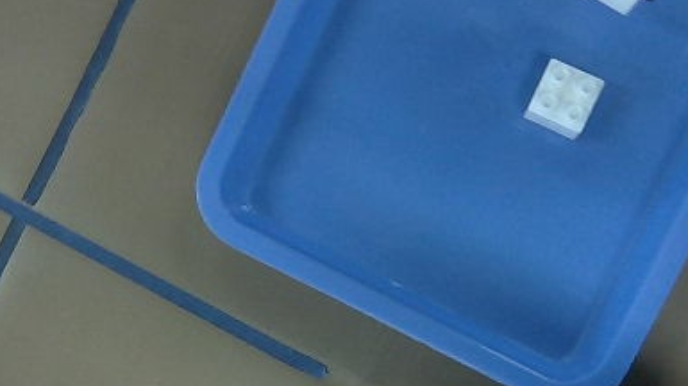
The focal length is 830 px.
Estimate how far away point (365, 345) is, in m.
0.503
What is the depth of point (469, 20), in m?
0.492
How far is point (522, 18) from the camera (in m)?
0.489
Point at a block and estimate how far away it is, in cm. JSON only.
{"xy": [567, 92], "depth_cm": 46.7}
